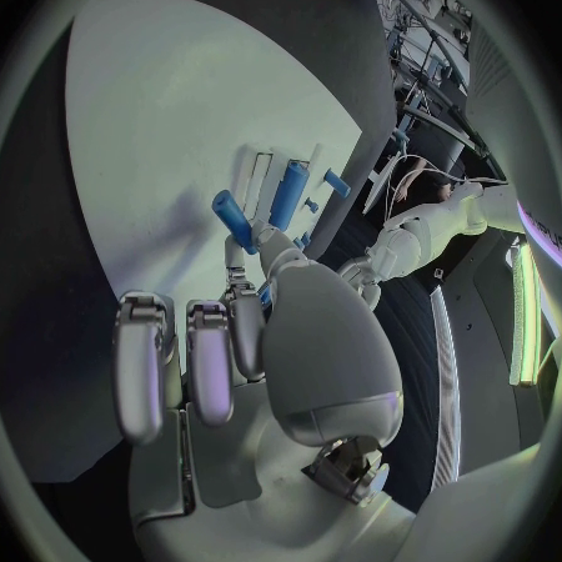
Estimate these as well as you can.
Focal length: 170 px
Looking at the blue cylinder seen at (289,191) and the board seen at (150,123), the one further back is the blue cylinder.
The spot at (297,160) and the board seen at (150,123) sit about 13.0 cm from each other.
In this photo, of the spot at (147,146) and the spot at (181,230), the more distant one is the spot at (181,230).
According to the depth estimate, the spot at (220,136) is 9.5 cm from the camera.
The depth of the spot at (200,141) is 8.6 cm.
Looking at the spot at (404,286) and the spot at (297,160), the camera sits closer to the spot at (297,160).
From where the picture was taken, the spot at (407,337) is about 126.6 cm away.
